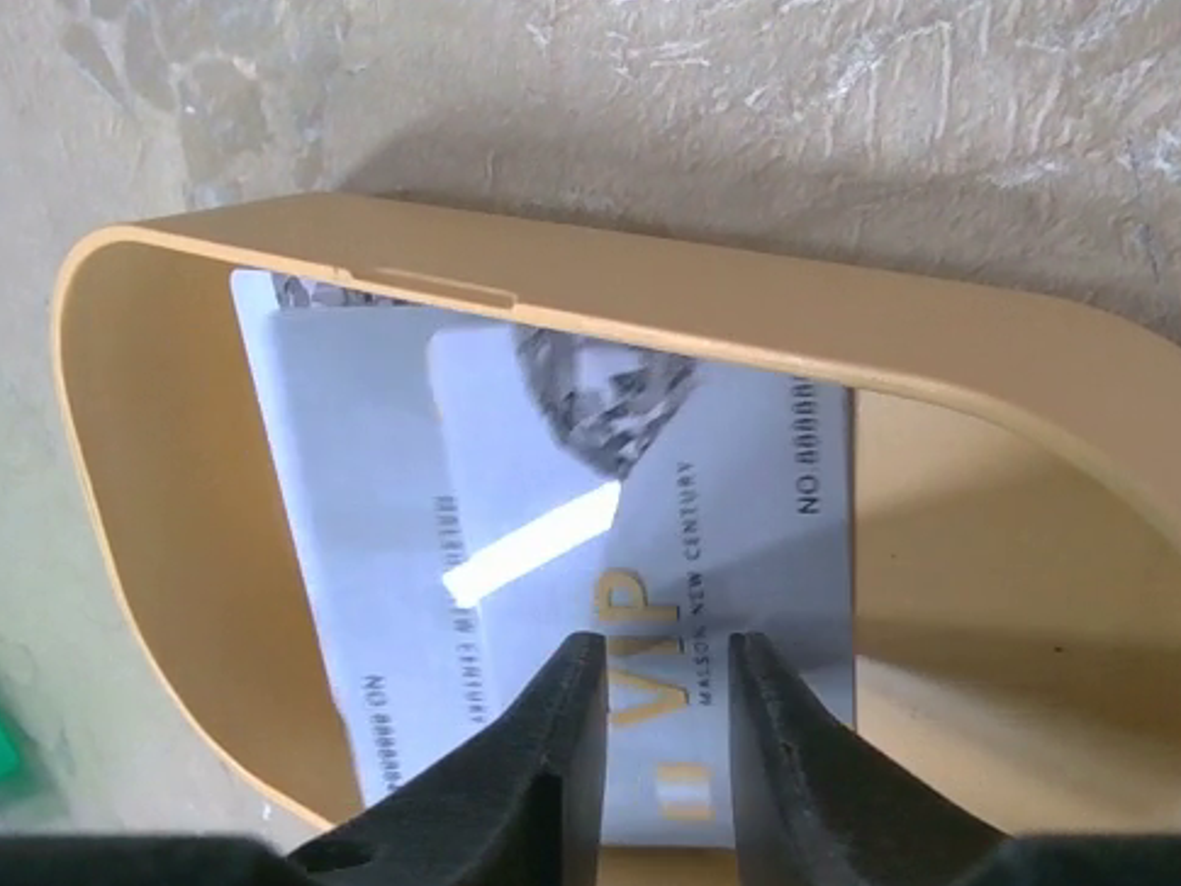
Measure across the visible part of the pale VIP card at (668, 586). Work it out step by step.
True span ≈ 5.8 cm
Edges: (460, 590), (847, 583)
Span in pixels = √((847 − 460)² + (590 − 583)²) = 387 px
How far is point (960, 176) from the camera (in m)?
0.122
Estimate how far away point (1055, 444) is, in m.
0.081
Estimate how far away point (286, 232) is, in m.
0.140
